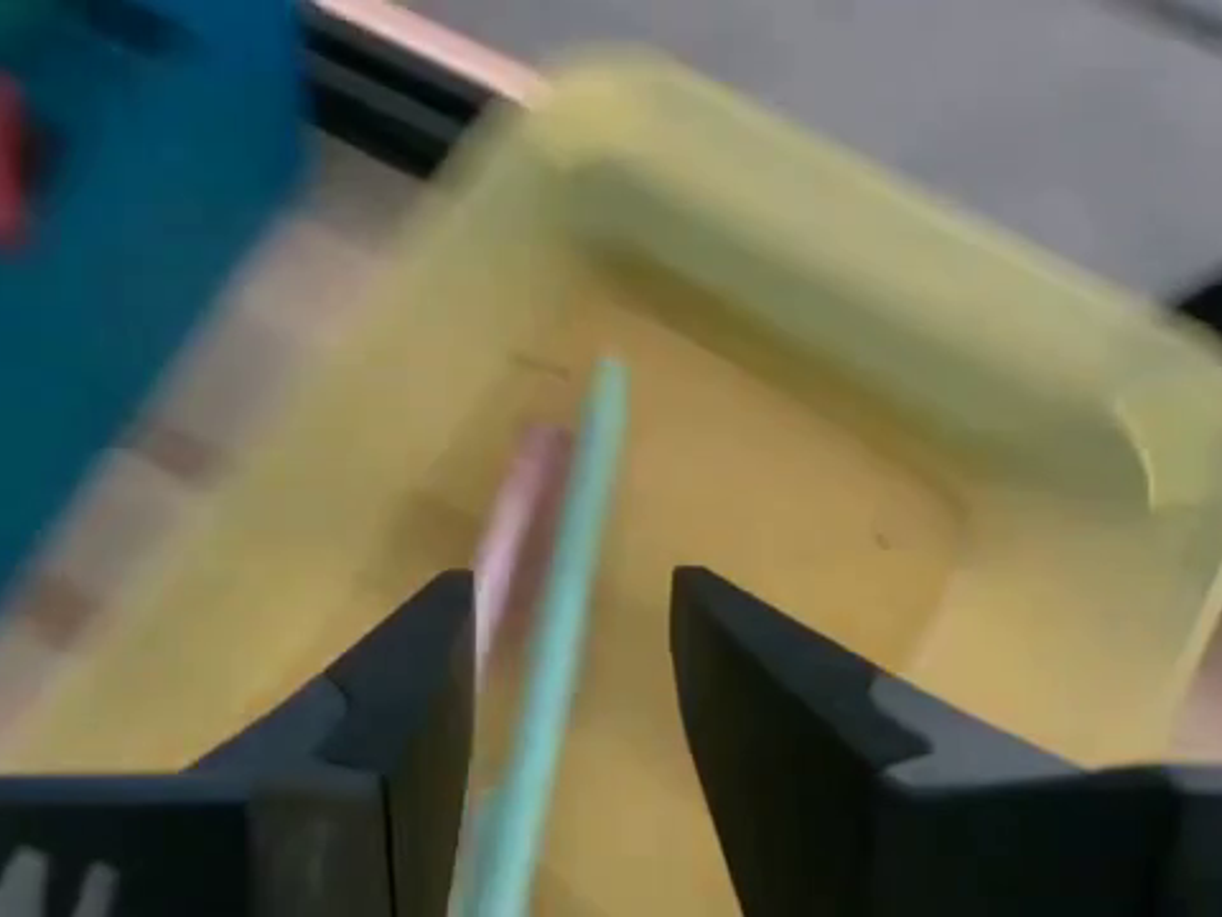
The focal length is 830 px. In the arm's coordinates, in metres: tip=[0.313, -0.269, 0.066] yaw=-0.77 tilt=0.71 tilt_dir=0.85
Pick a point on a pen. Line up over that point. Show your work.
Pen: pixel (551, 612)
Where the gripper would land: (569, 659)
Error right in the picture: about -0.003 m
Error up in the picture: about 0.009 m
Picture right, in the arm's axes = (cos(yaw), sin(yaw)) = (cos(-0.77), sin(-0.77)) = (0.718, -0.696)
Picture up, in the arm's axes = (-sin(yaw), cos(yaw)) = (0.696, 0.718)
Move = error right * picture right + error up * picture up = -0.003 * (0.718, -0.696) + 0.009 * (0.696, 0.718) = (0.004, 0.009) m
Goal = tip + move = (0.313, -0.269) + (0.004, 0.009) = (0.317, -0.260) m
Length of the move = sqrt(0.004^2 + 0.009^2) = 0.010 m
Already lined up (within 0.02 m)? 0.010 < 0.02, so yes
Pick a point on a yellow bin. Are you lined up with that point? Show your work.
Yellow bin: pixel (948, 383)
Where the gripper would land: (569, 659)
Error right in the picture: about 0.078 m
Error up in the picture: about 0.053 m
Picture right, in the arm's axes = (cos(yaw), sin(yaw)) = (cos(-0.77), sin(-0.77)) = (0.718, -0.696)
Picture up, in the arm's axes = (-sin(yaw), cos(yaw)) = (0.696, 0.718)
Move = error right * picture right + error up * picture up = 0.078 * (0.718, -0.696) + 0.053 * (0.696, 0.718) = (0.093, -0.016) m
Goal = tip + move = (0.313, -0.269) + (0.093, -0.016) = (0.406, -0.285) m
Length of the move = sqrt(0.093^2 + (-0.016)^2) = 0.094 m
Lined up (within 0.02 m)? 0.094 >= 0.02, so no
